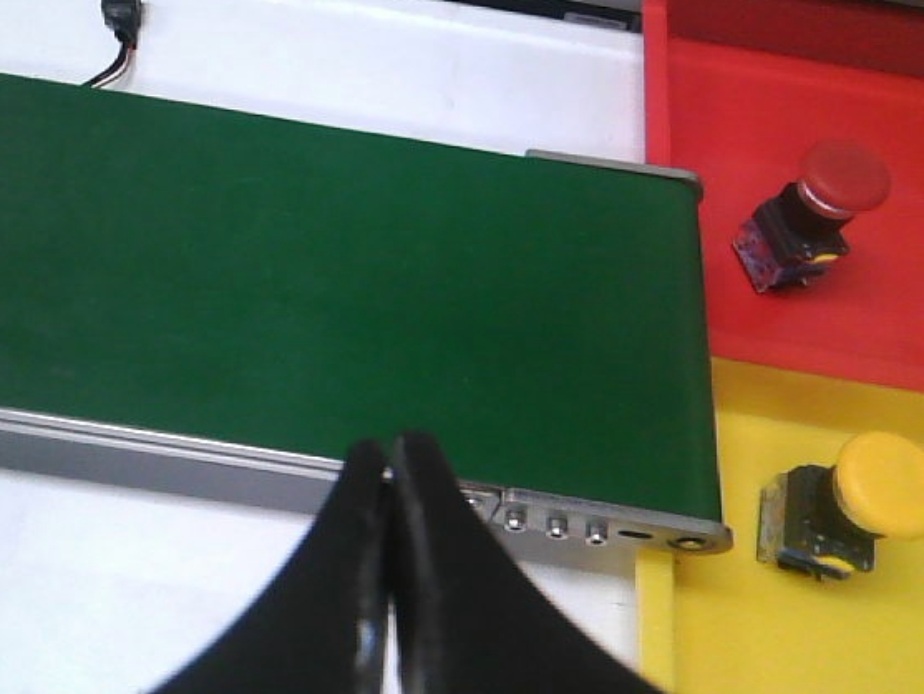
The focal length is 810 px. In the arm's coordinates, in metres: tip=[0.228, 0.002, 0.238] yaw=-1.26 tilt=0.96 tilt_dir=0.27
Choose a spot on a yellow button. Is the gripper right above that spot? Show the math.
Yellow button: pixel (881, 464)
Going straight down, the gripper lands at: (378, 682)
Gap right in the image ≈ 0.176 m
Gap up in the image ≈ 0.068 m
Image right, in the arm's axes = (cos(yaw), sin(yaw)) = (cos(-1.26), sin(-1.26)) = (0.306, -0.952)
Image up, in the arm's axes = (-sin(yaw), cos(yaw)) = (0.952, 0.306)
Move = gap right × image right + gap up × image up = 0.176 × (0.306, -0.952) + 0.068 × (0.952, 0.306) = (0.119, -0.147) m
Target = tip + move = (0.228, 0.002) + (0.119, -0.147) = (0.347, -0.145) m
Distance to move = √(0.119² + (-0.147)²) = 0.189 m
Lined up (within 0.02 m)? 0.189 ≥ 0.02, so no
